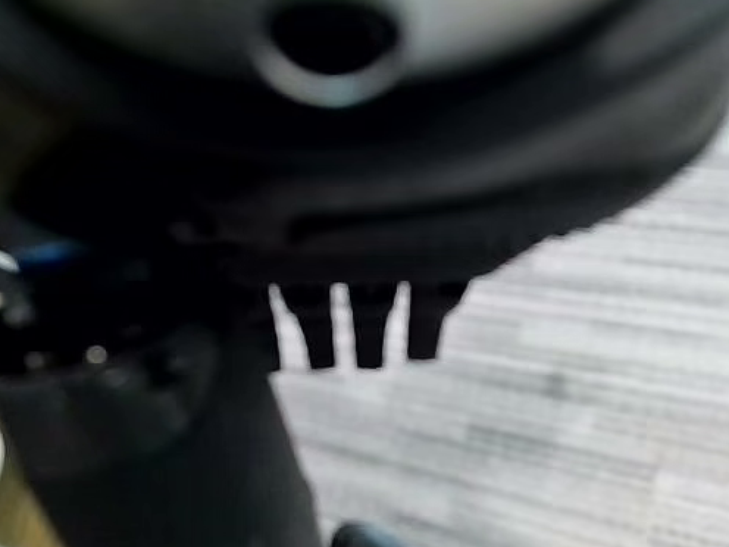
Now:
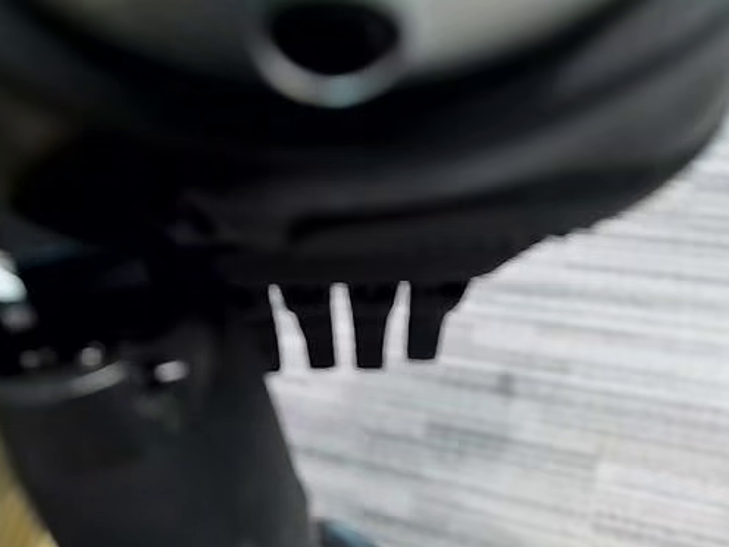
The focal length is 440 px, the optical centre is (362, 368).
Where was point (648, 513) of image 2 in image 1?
[713, 531]
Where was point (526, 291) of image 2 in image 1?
[579, 287]
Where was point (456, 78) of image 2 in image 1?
on the gripper
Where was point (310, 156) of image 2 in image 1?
on the gripper
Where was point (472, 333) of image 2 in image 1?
[520, 331]
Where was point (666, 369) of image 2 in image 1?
out of view
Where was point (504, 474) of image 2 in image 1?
[552, 481]
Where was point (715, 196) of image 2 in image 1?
out of view
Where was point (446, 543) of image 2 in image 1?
out of view
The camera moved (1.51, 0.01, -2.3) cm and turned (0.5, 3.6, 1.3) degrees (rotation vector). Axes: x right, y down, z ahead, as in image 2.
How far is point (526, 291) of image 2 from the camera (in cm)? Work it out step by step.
Same point in image 1: (579, 287)
Lens distortion: small
Without the rotation = (579, 287) rotated by (-0.5, -3.6, -1.3) degrees = (544, 289)
Shift in x = 544 - 526 = 18 px
Pixels from centre = 544 - 362 = 182 px
Depth = (focal length * move right - pixels from centre * move ahead) / shift = (440 * 1.51 - 182 * (-2.3)) / 18 = (664.4 - (-418.6)) / 18 = 1083 / 18 = 60.2 cm
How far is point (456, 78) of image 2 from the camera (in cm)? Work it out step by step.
Same point in image 1: it moves with the camera, so can't triangulate
Depth ~ 4.5 cm
